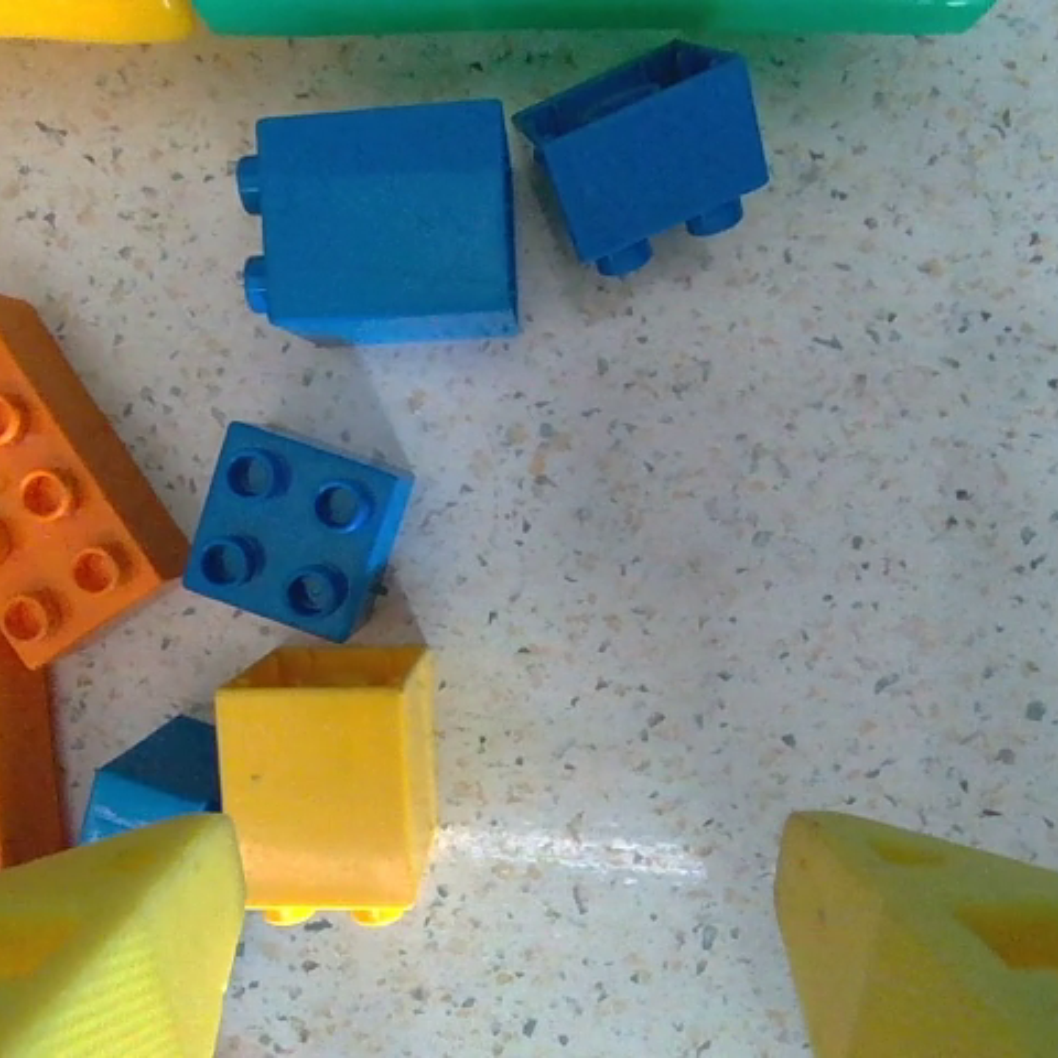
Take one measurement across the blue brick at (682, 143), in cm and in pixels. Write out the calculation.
Physical size ≈ 3.1 cm
Opposite edges: (558, 199), (755, 111)
Size in the image = √((755 − 558)² + (199 − 111)²) = 216 px
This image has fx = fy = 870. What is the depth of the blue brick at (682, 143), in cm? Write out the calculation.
Distance = focal length × physical size ÷ size in the image = 870 × 3.1 ÷ 216 = 12.5 cm
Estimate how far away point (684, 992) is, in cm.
17.4
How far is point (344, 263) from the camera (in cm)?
13.3
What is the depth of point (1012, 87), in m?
0.153
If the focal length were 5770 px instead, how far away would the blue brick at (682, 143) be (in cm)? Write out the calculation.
Distance = focal length × physical size ÷ size in the image = 5770 × 3.1 ÷ 216 = 82.8 cm
